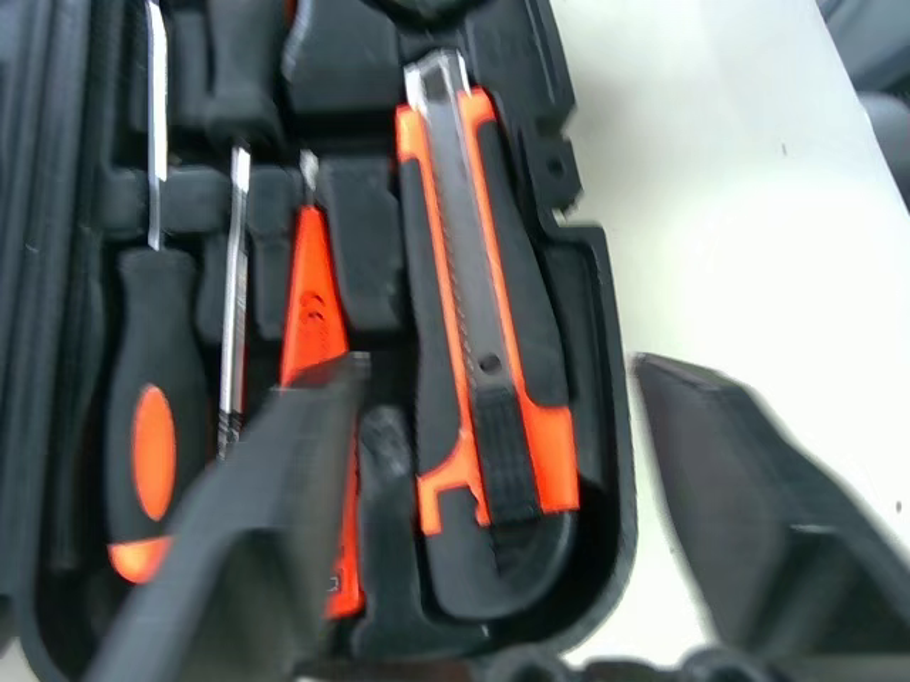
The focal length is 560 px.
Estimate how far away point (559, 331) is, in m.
0.151
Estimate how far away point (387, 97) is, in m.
0.174
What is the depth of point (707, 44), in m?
0.213
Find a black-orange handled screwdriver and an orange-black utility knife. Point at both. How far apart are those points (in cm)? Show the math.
Black-orange handled screwdriver: pixel (141, 426), depth ≈ 13.3 cm
Orange-black utility knife: pixel (482, 357), depth ≈ 14.4 cm
Gap across the image ≈ 8.3 cm
Depth gap = 14.4 − 13.3 = 1.1 cm
Distance = √(gap across the image² + depth gap²) = √(8.3² + 1.1²) = 8.4 cm
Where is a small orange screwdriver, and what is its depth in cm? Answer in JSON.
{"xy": [316, 318], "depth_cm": 14.8}
